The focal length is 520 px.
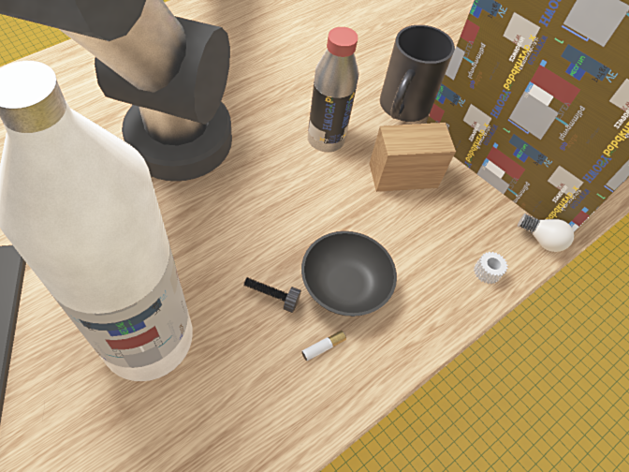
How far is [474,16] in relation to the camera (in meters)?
0.515

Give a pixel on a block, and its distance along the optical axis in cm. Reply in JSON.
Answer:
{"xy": [411, 156], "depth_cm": 55.8}

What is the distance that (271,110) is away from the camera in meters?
0.657

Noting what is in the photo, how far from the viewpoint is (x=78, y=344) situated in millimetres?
474

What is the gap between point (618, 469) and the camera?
115.4 cm

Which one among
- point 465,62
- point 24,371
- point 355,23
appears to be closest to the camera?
point 24,371

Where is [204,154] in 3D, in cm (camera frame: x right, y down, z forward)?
(-12.2, -9.1, 56.6)

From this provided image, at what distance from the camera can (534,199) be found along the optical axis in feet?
1.930

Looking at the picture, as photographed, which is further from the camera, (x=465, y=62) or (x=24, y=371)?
(x=465, y=62)

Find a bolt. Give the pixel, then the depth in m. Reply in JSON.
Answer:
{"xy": [276, 293], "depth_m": 0.505}

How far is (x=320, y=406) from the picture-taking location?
46.8 cm

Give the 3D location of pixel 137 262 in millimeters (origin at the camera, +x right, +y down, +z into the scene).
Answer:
(-108, 16, 308)

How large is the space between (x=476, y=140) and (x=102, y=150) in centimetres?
45.2

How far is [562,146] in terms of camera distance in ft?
1.726

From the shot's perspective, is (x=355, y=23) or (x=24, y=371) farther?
(x=355, y=23)

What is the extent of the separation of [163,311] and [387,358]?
0.226 m

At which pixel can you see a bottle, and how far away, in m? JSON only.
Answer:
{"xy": [333, 91], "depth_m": 0.547}

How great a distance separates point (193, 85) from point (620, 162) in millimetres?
397

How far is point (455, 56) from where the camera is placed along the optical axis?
55.7cm

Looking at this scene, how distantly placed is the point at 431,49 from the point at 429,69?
0.063m
